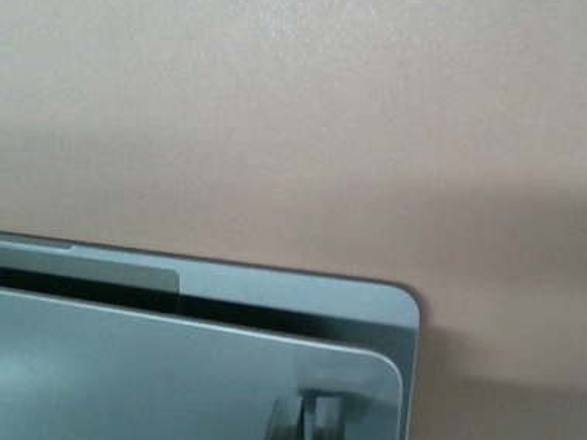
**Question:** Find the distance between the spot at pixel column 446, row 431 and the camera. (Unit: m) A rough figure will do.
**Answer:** 0.21 m

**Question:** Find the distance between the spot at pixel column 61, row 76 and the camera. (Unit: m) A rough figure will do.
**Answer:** 0.22 m

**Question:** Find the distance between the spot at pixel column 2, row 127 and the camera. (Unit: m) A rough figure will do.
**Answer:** 0.23 m

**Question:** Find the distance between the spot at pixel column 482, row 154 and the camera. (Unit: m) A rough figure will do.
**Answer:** 0.19 m

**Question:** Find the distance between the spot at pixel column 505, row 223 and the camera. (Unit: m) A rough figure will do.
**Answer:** 0.19 m

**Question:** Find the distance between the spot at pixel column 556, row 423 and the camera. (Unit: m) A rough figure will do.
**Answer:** 0.20 m

